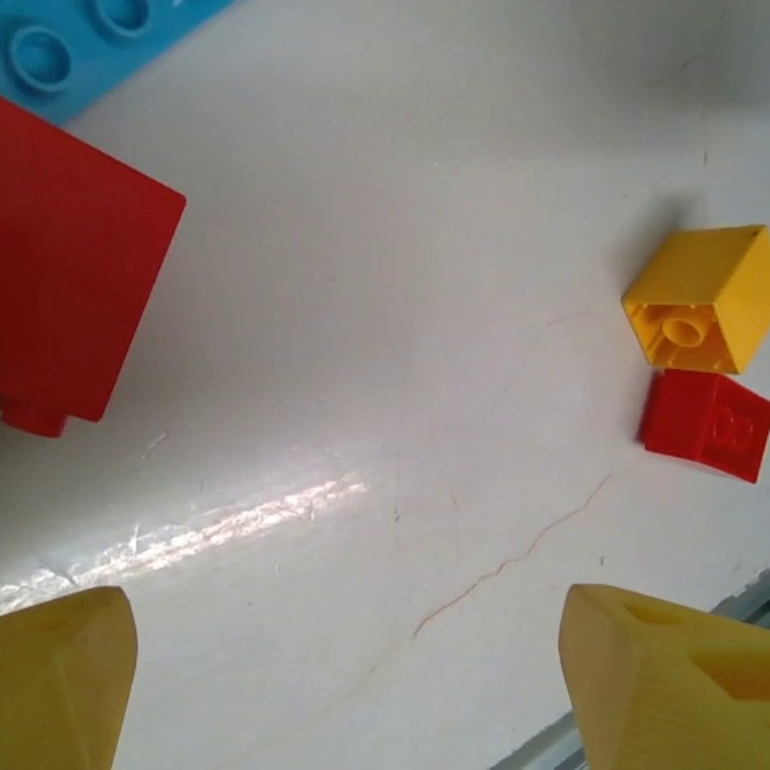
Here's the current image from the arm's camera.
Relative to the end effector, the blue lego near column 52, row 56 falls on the left.
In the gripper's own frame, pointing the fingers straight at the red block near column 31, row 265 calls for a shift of 45 mm to the left and 49 mm up.
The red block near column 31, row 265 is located 69 mm from the end effector's fingertips.
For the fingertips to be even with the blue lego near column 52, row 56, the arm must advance 40 mm.
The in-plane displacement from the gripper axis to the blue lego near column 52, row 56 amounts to 46 mm to the left and 76 mm up.
